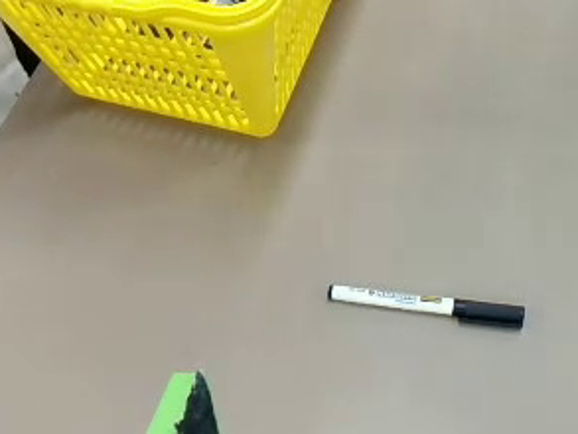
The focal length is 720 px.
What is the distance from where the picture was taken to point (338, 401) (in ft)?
1.55

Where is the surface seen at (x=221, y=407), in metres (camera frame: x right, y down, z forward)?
(-0.048, 0.131, 0.480)

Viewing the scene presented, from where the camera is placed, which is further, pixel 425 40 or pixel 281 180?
pixel 425 40

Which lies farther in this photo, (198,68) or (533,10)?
(533,10)

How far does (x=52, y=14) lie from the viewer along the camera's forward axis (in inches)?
17.41

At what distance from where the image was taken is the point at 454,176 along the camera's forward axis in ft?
1.75

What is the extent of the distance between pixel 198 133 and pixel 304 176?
9.8 cm

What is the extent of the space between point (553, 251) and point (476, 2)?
246mm

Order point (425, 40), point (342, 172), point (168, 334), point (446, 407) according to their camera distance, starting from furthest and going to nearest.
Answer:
point (425, 40)
point (342, 172)
point (168, 334)
point (446, 407)

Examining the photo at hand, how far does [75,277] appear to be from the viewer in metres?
0.54

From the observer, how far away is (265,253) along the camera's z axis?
525mm

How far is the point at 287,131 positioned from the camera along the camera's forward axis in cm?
56.8

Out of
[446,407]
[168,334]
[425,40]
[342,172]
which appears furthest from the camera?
[425,40]

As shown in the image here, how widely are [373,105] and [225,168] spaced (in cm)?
12.9

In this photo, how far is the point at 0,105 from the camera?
69.7 cm

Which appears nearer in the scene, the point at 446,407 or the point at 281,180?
the point at 446,407

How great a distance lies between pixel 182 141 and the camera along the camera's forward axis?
0.57 metres

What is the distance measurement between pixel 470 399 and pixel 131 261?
0.27m

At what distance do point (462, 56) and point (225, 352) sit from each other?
1.021ft

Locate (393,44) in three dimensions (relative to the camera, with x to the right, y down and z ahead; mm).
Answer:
(88, -147, 592)

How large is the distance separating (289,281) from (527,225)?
0.591ft

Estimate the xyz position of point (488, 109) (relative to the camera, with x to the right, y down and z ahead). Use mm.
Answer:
(160, -86, 554)

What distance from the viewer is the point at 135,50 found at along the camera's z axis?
1.514 feet
